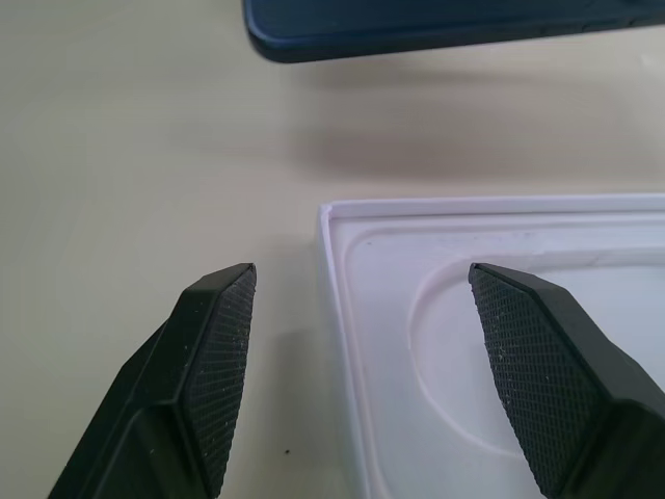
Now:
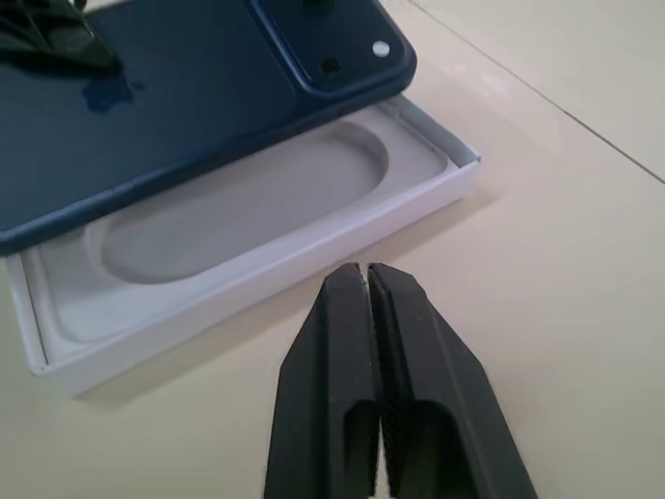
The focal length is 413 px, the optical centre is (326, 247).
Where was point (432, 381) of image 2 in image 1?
on the gripper
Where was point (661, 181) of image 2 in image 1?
out of view
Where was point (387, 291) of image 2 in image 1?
on the gripper
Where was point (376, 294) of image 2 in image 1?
on the gripper
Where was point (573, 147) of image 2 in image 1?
out of view
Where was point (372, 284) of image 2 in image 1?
on the gripper
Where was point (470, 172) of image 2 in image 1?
out of view
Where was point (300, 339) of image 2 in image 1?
on the gripper
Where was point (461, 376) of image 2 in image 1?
on the gripper
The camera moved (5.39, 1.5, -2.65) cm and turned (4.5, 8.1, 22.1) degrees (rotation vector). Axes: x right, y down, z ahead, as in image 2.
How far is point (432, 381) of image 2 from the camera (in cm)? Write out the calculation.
Same point in image 1: it moves with the camera, so can't triangulate
Depth ≈ 6.1 cm
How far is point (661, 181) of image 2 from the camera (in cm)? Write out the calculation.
Same point in image 1: out of view, so can't triangulate
Depth ≈ 22.1 cm
